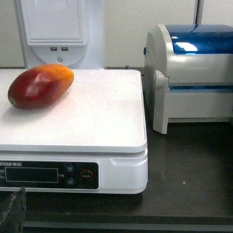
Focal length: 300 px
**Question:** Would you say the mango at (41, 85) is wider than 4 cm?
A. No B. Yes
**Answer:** B

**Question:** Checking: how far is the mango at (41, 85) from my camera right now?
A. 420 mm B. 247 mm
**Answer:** A

